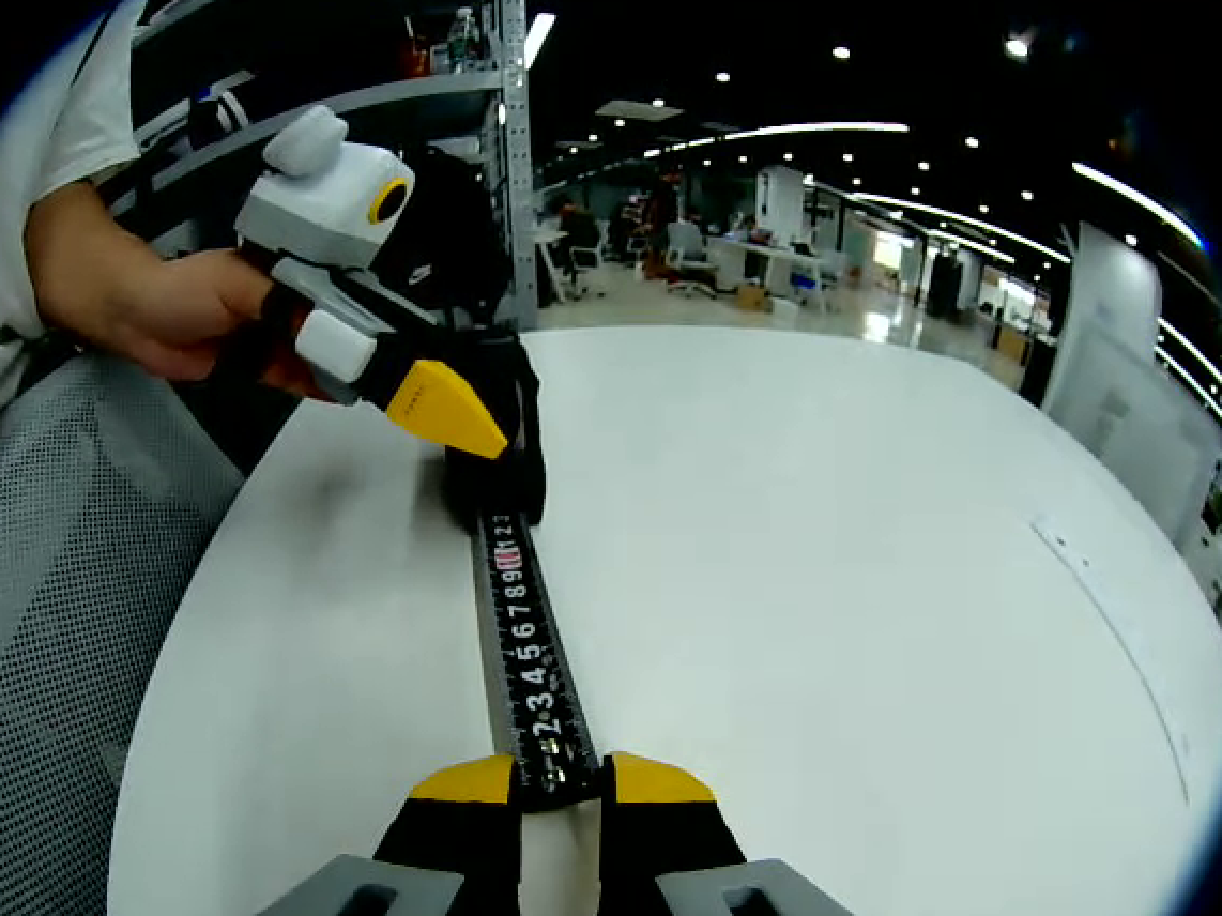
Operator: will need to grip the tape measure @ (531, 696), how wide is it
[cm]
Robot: 2.4cm
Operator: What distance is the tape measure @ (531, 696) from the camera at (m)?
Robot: 0.124m
